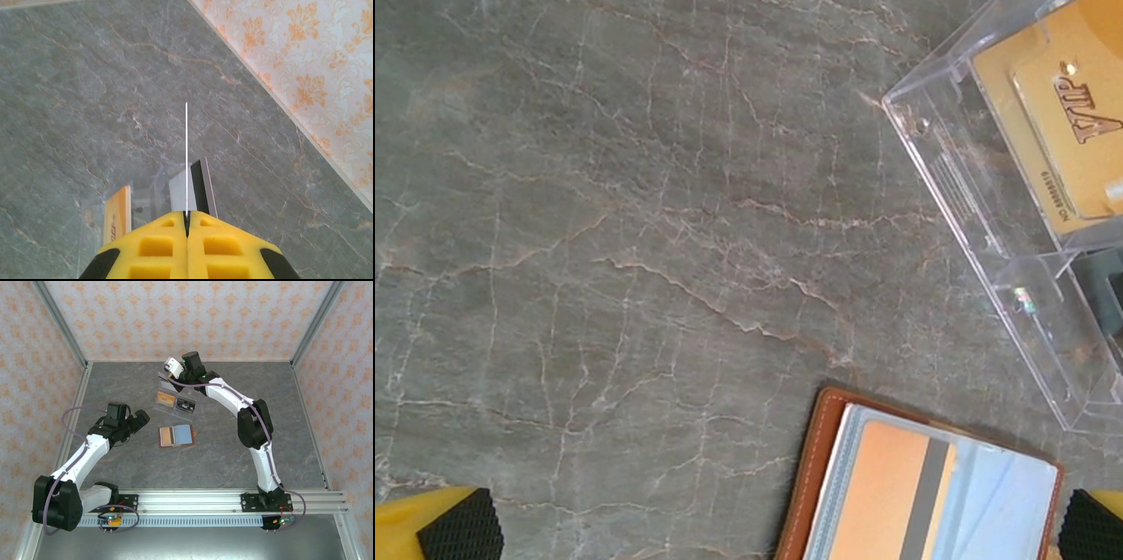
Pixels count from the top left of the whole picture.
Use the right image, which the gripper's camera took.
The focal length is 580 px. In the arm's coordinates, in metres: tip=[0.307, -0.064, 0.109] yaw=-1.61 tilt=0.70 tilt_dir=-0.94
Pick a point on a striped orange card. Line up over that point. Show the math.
Striped orange card: at (879, 536)
Going straight down, the gripper lands at: (606, 408)
Offset right in the picture ≈ 0.100 m
Offset up in the picture ≈ -0.061 m
Picture right, in the arm's axes = (cos(yaw), sin(yaw)) = (cos(-1.61), sin(-1.61)) = (-0.039, -0.999)
Picture up, in the arm's axes = (-sin(yaw), cos(yaw)) = (0.999, -0.039)
Move = offset right · picture right + offset up · picture up = 0.100 · (-0.039, -0.999) + (-0.061) · (0.999, -0.039) = (-0.065, -0.098) m
New position = tip + move = (0.307, -0.064) + (-0.065, -0.098) = (0.242, -0.162) m
Length of the move = √((-0.065)² + (-0.098)²) = 0.118 m
Already lined up (within 0.02 m)? 0.118 ≥ 0.02, so no
